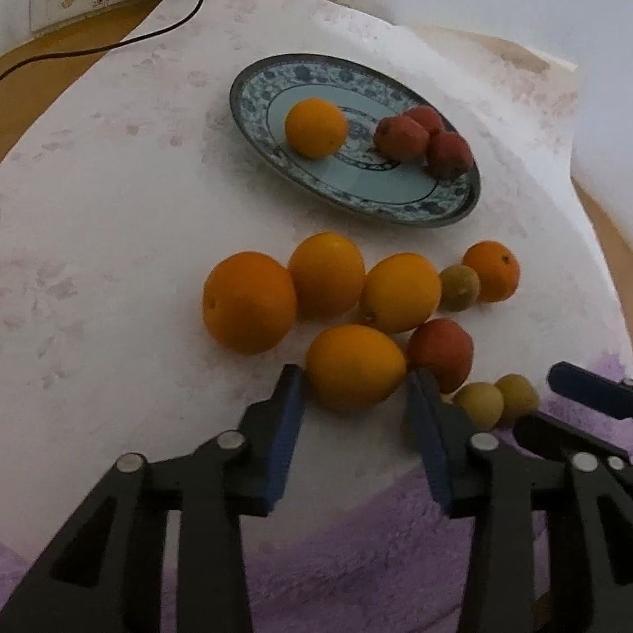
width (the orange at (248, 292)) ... 0.032 meters
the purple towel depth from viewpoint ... 0.095 meters
